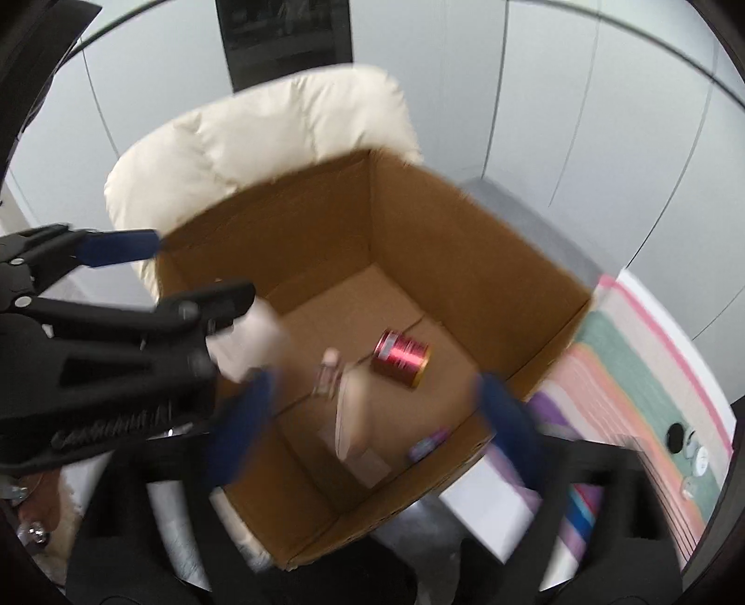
(1) Determine the physical width of the red can at (399, 358).
1) 62 mm
2) 41 mm
Solution: 1
(2) the cardboard box at (361, 244) vs the red can at (399, 358), which is further away
1) the cardboard box
2) the red can
Solution: 1
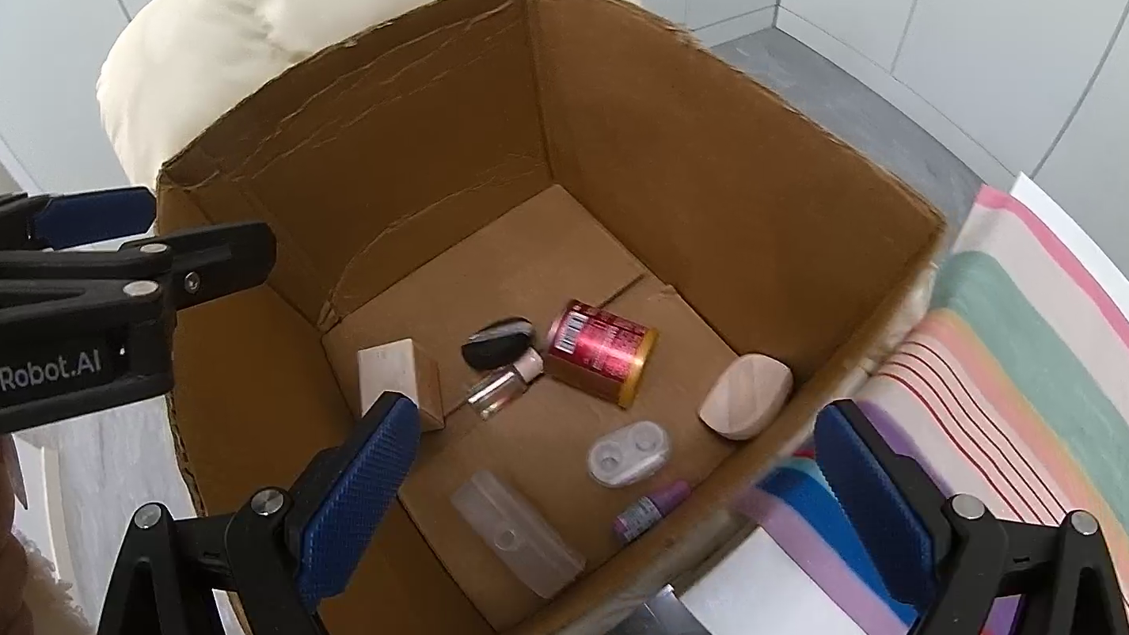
(3) the cardboard box at (521, 146) vs the red can at (595, 350), which is further away
1) the cardboard box
2) the red can
Solution: 1
